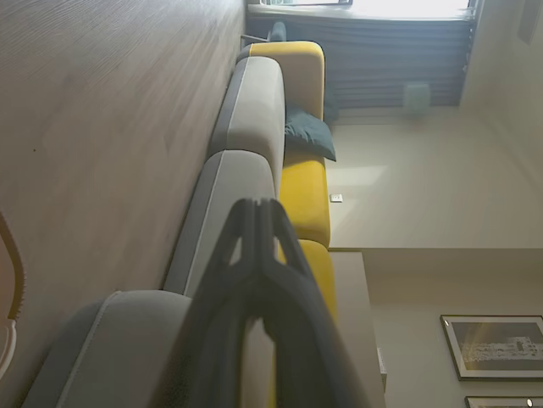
[INFO] more distant of the surface at (x=284, y=119) / the surface at (x=344, y=62): the surface at (x=344, y=62)
[INFO] the surface at (x=460, y=309) rearward offset from the surface at (x=145, y=12): 1.33m
[INFO] farther one between the surface at (x=493, y=348) and the surface at (x=340, y=107): the surface at (x=340, y=107)
